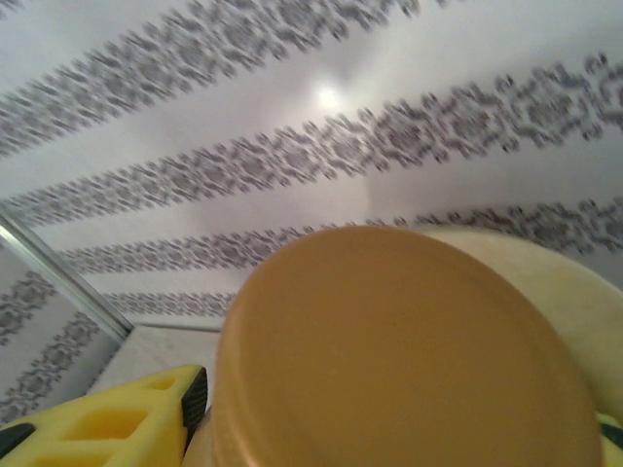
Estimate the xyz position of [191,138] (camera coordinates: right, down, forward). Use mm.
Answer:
(-142, -117, 450)

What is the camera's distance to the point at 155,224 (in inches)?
23.46

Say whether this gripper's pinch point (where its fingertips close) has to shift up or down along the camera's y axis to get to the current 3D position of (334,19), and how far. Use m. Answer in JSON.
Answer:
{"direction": "up", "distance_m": 0.214}

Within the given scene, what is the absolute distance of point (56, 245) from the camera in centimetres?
74.9

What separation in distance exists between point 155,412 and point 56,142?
0.592 metres

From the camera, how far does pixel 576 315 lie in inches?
9.79

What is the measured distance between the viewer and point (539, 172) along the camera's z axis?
0.346 metres

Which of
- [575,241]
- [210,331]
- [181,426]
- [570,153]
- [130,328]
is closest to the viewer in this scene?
[181,426]

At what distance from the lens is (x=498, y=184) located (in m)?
0.367

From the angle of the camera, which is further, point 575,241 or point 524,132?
point 575,241

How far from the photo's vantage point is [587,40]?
269mm

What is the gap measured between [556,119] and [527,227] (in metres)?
0.119

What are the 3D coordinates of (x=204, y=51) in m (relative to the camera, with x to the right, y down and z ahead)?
(-0.103, -0.180, 0.367)

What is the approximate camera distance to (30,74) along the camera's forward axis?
45.8 cm

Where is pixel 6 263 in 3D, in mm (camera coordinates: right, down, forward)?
(-582, 49, 722)

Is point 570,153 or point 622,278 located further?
point 622,278

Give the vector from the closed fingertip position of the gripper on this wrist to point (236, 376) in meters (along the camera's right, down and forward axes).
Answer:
(-0.013, -0.013, -0.031)

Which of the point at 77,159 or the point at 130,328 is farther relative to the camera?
the point at 130,328

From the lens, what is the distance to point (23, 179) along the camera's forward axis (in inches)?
24.46

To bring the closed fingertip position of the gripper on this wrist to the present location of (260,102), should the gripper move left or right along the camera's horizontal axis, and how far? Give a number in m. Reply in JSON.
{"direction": "left", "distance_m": 0.053}

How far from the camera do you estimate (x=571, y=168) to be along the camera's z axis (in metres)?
0.335

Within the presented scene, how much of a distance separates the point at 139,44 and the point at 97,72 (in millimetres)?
78

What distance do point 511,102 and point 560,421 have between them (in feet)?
1.036

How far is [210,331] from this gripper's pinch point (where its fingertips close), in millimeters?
727

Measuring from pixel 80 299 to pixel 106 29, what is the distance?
2.076 feet

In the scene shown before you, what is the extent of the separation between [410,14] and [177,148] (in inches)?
11.99

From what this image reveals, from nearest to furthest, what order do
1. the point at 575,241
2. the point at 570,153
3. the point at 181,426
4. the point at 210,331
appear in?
the point at 181,426 < the point at 570,153 < the point at 575,241 < the point at 210,331
